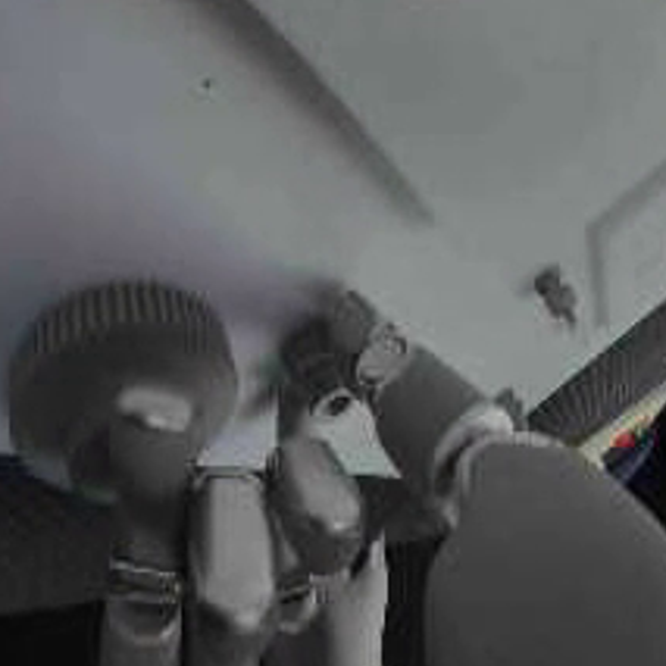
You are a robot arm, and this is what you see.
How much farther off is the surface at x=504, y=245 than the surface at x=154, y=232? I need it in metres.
approx. 0.05 metres
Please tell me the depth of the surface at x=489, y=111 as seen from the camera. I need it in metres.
approx. 0.09 metres
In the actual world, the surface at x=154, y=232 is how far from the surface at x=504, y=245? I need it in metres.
approx. 0.11 metres
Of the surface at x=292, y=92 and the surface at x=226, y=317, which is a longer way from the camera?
the surface at x=226, y=317
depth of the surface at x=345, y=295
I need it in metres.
approx. 0.12 metres
